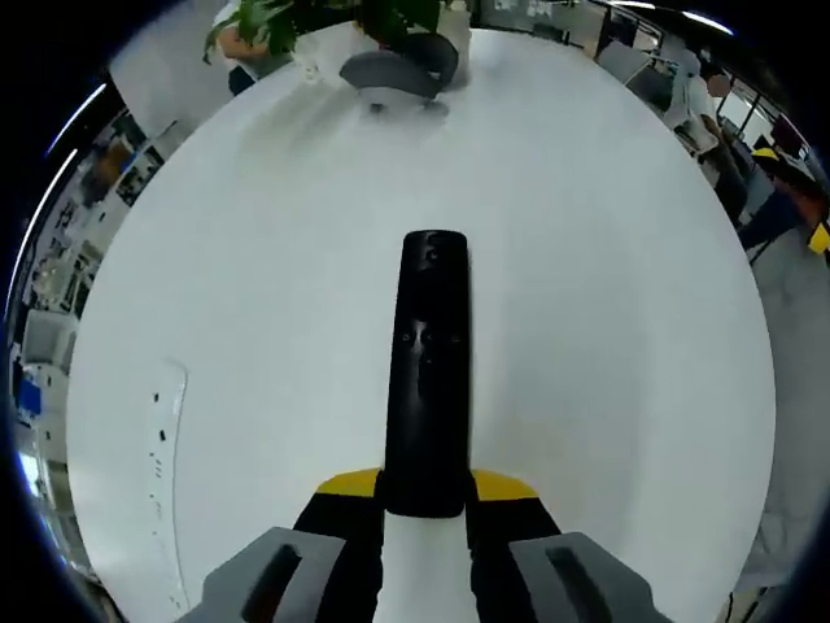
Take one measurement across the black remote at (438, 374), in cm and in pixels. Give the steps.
Physical span ≈ 3.6 cm
Edges: (391, 370), (470, 377)
Span in pixels = sqrt((470 - 391)^2 + (377 - 370)^2) = 79 px
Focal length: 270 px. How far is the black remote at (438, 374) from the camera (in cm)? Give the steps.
Depth = focal length * physical span / span in pixels = 270 * 3.6 / 79 = 12.3 cm
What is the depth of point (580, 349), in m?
0.15
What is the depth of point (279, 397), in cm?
14.6
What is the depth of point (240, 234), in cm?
19.2
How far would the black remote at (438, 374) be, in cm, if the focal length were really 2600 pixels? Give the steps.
Depth = focal length * physical span / span in pixels = 2600 * 3.6 / 79 = 118.5 cm
